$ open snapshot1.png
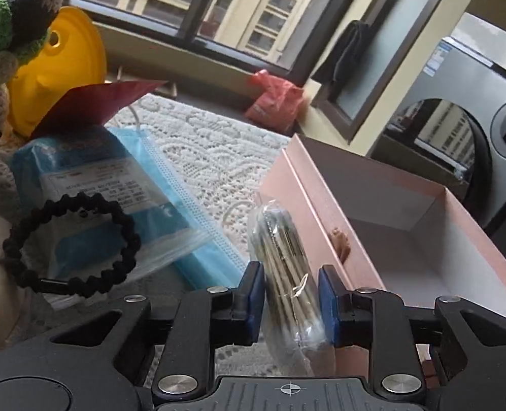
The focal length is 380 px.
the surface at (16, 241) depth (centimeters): 13.9
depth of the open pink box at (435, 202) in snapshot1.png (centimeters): 37.3
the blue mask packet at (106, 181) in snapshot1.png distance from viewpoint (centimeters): 18.7
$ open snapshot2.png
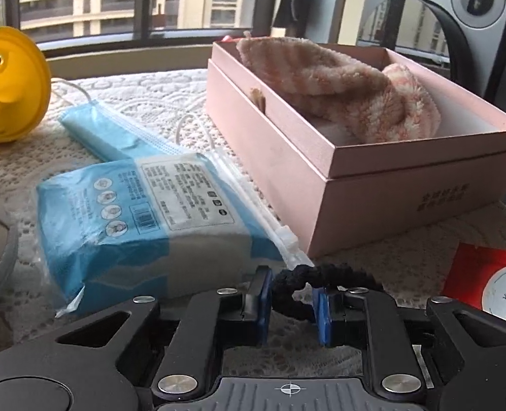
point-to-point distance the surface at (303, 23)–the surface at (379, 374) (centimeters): 192.5
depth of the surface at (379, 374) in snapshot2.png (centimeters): 6.1
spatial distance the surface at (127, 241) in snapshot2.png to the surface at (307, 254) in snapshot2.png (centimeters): 10.0
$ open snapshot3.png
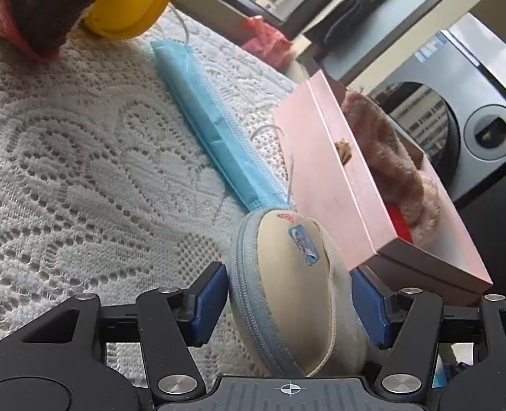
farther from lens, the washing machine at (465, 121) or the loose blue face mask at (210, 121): washing machine
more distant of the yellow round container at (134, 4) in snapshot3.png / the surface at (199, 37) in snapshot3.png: surface at (199, 37) in snapshot3.png
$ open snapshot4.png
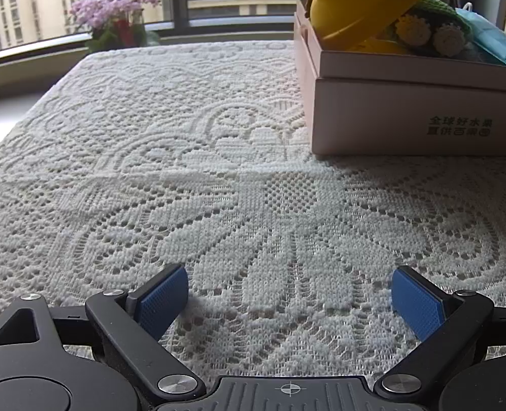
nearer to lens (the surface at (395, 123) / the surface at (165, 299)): surface at (165, 299)
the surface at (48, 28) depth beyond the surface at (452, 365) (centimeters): 174.5
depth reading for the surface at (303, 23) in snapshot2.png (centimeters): 172.9
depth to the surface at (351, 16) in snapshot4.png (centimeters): 21.1
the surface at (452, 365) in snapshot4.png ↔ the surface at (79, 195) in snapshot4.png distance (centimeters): 21.6
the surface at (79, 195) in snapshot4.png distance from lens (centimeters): 21.8
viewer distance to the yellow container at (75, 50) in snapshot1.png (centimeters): 24.8
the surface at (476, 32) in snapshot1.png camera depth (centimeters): 107.2
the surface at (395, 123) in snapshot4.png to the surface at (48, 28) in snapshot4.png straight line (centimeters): 226.6
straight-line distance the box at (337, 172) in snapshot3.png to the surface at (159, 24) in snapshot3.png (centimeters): 21.7
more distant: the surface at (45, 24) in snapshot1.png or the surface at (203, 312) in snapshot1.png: surface at (45, 24) in snapshot1.png
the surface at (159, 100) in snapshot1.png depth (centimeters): 37.5
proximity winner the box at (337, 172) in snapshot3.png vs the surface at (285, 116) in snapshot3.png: box at (337, 172) in snapshot3.png
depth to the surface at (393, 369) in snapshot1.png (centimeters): 6.4
